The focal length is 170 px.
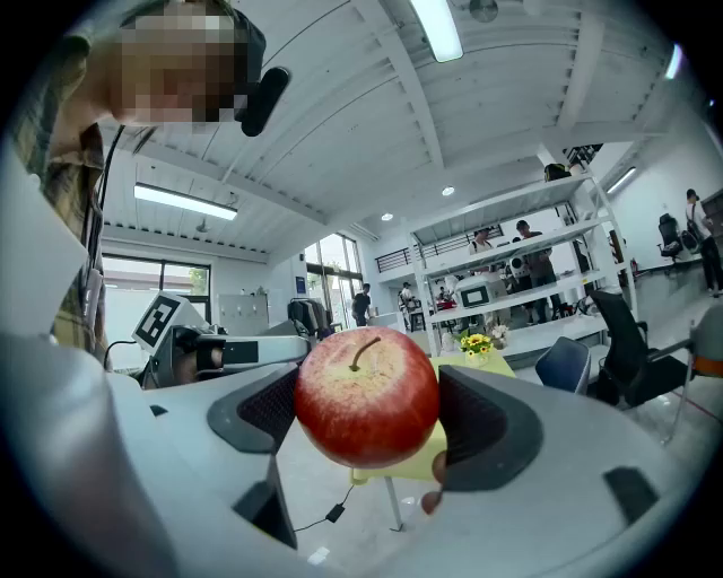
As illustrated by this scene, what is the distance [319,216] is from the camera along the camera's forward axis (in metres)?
2.74

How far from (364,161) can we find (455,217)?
4.403 ft

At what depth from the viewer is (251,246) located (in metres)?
3.38

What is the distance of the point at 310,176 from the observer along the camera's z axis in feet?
6.35

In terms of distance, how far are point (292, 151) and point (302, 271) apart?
369.3cm

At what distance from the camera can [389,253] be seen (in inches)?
310.71

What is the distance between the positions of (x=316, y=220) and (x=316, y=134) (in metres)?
1.43

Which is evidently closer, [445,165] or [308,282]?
[445,165]

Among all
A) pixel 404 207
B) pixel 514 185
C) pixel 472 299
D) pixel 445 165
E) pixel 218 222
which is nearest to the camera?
pixel 472 299

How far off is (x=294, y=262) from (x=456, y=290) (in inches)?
174.14

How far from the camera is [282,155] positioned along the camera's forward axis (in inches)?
58.92

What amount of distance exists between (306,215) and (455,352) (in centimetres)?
268.4

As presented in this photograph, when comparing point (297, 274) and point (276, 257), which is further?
point (297, 274)

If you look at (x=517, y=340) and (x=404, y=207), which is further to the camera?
(x=404, y=207)

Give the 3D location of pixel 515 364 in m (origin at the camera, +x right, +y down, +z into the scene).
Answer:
(1.181, 0.610, 1.036)

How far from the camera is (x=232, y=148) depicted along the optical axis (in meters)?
1.20

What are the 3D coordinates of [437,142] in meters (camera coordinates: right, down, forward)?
(0.759, -1.541, 1.430)

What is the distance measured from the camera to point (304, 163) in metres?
1.70

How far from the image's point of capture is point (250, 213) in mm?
2342

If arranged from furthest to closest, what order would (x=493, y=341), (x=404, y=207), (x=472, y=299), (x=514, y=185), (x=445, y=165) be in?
1. (x=404, y=207)
2. (x=514, y=185)
3. (x=445, y=165)
4. (x=472, y=299)
5. (x=493, y=341)

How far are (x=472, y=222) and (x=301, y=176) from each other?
6.953 ft

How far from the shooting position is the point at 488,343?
80.8cm

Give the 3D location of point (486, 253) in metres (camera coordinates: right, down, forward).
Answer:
(0.968, -0.273, 1.209)
